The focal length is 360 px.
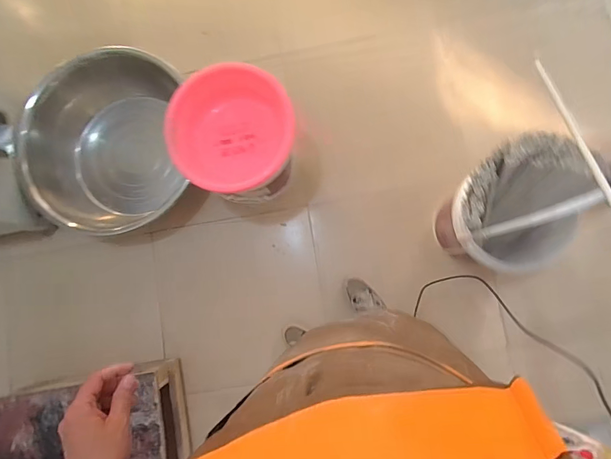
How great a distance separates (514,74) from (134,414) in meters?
1.68

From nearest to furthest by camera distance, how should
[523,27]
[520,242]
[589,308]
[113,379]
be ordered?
[113,379], [589,308], [520,242], [523,27]

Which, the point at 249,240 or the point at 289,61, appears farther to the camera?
the point at 289,61

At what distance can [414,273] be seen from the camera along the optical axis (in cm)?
132.5

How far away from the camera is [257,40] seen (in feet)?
4.81

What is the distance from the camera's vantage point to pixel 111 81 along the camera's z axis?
1.33m

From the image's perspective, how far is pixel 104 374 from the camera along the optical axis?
1.357ft

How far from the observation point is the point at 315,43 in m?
1.45

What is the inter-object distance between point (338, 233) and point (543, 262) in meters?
0.66

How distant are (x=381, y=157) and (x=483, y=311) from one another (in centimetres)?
65.6

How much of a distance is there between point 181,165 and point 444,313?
101.2 cm

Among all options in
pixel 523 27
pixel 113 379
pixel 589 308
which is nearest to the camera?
pixel 113 379

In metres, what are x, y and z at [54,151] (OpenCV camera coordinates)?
(-0.918, -0.283, 1.330)

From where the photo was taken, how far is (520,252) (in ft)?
3.81

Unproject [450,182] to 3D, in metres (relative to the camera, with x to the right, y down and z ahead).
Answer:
(0.531, -0.173, 1.328)

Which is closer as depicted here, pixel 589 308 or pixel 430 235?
pixel 589 308

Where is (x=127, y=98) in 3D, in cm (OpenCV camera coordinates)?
(-69.0, -50.9, 141.6)

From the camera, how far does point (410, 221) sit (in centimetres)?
134.1

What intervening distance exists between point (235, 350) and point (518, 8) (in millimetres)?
1559

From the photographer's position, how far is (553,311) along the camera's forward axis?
111.9 centimetres

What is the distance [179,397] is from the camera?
1.27 m

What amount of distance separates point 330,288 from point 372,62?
2.909 feet
